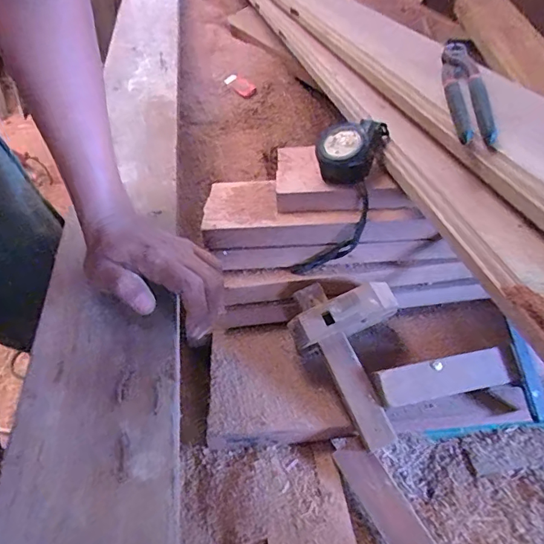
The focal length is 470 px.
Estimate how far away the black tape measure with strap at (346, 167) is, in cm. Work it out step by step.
Opposite edges: (349, 121), (306, 272)
True size across the view ≈ 15.8 cm
Apparent size = sqrt((349 - 306)^2 + (272 - 121)^2) = 157 px
Distance = focal length * true size / apparent size = 470 * 15.8 / 157 = 47.3 cm
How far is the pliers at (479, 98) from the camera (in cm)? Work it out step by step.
Opposite edges: (458, 41), (487, 147)
True size across the view ≈ 10.3 cm
Apparent size = sqrt((487 - 458)^2 + (147 - 41)^2) = 110 px
Distance = focal length * true size / apparent size = 470 * 10.3 / 110 = 44.0 cm
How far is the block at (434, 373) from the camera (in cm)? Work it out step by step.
Opposite edges: (376, 390), (506, 363)
True size across the view ≈ 11.8 cm
Apparent size = sqrt((506 - 376)^2 + (390 - 363)^2) = 133 px
Distance = focal length * true size / apparent size = 470 * 11.8 / 133 = 41.7 cm
